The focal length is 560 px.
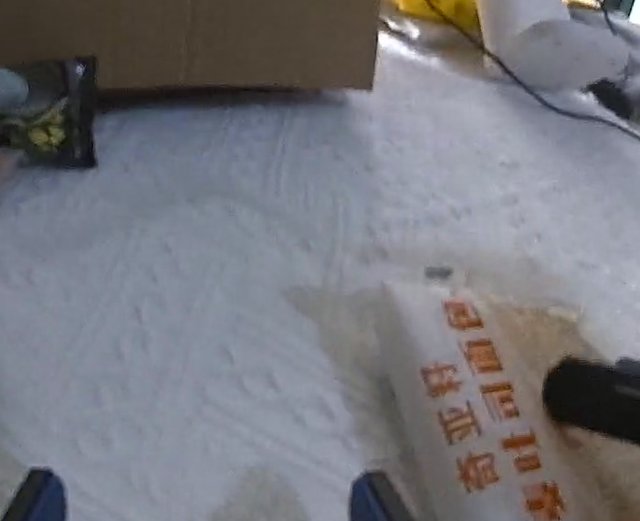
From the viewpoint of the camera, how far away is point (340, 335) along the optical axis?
0.185 metres

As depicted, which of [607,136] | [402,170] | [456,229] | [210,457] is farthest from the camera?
[607,136]

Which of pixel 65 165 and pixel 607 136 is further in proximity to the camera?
pixel 607 136

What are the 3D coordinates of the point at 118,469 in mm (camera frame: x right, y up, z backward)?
(-51, -53, -130)

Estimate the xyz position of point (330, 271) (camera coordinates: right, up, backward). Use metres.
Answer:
(0.004, -0.004, -0.208)

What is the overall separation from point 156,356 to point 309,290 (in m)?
0.061

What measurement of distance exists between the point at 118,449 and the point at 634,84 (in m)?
0.523

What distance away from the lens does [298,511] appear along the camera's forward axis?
13.4 cm

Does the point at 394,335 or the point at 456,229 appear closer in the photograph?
the point at 394,335

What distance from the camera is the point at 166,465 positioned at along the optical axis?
134 mm

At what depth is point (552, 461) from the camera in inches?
5.16

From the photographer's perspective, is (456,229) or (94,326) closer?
(94,326)

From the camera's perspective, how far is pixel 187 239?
0.667ft

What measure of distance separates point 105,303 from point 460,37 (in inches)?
15.73

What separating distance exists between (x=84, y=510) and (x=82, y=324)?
0.062m

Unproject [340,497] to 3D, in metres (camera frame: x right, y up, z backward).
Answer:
(0.007, -0.062, -0.141)

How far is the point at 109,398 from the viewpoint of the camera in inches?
5.71

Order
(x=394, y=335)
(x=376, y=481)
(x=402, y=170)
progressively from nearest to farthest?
(x=376, y=481) < (x=394, y=335) < (x=402, y=170)

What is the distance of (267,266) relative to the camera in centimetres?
20.2

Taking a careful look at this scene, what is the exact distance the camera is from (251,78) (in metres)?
0.275

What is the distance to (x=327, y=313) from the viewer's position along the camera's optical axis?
0.627ft

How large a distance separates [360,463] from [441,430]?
0.028m

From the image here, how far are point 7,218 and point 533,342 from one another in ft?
0.622
